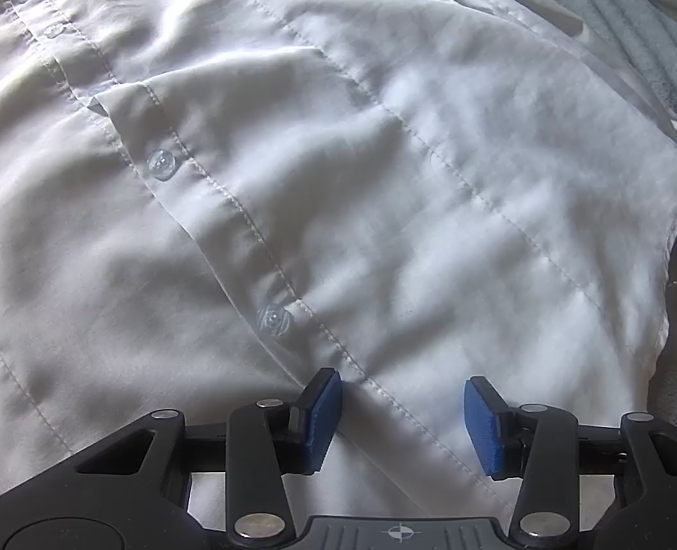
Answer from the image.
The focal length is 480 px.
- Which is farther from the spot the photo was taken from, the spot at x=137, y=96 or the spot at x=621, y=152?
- the spot at x=621, y=152
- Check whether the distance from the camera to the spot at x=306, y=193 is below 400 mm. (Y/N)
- Y
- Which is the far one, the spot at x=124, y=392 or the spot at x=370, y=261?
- the spot at x=370, y=261
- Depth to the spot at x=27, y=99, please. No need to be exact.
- about 178 mm
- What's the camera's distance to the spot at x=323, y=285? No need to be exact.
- about 169 mm
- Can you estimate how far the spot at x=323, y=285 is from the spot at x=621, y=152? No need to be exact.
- about 185 mm
